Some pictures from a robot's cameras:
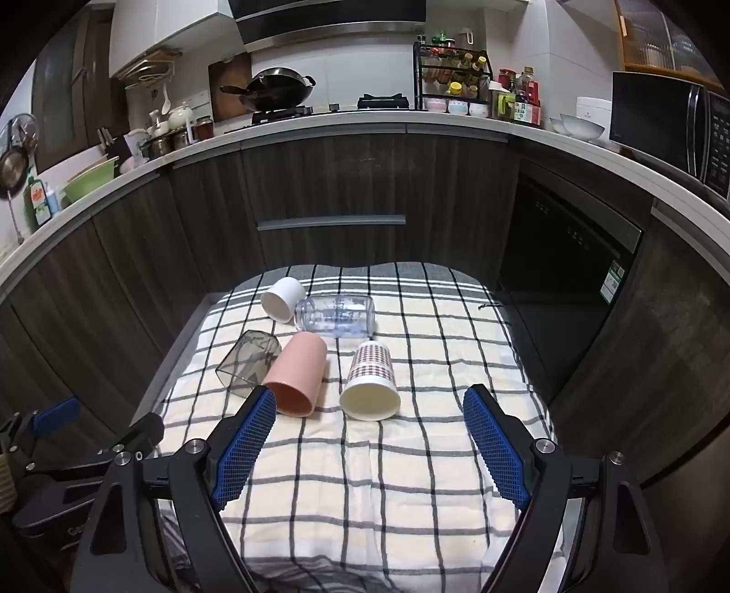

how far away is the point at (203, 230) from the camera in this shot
1054 mm
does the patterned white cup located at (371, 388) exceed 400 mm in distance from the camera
no
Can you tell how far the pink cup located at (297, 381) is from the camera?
326 mm
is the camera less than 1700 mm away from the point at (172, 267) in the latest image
yes
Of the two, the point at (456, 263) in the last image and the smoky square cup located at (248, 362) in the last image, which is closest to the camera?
the smoky square cup located at (248, 362) in the last image
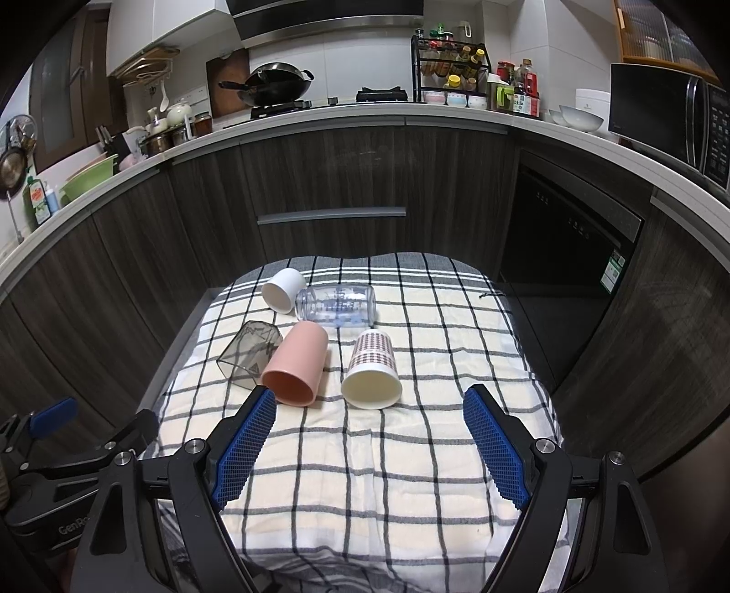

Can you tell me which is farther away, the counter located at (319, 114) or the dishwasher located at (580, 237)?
the counter
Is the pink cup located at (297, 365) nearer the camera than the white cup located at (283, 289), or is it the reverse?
the pink cup
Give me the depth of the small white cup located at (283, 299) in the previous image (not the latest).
465 mm
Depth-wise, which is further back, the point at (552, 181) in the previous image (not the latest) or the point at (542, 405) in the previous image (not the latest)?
the point at (552, 181) in the previous image (not the latest)
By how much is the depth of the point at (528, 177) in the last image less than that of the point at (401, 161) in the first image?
127 mm
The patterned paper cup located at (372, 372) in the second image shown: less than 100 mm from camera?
no
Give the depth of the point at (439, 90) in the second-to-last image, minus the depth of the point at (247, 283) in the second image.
429 mm
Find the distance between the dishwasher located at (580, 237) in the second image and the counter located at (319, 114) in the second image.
849 mm
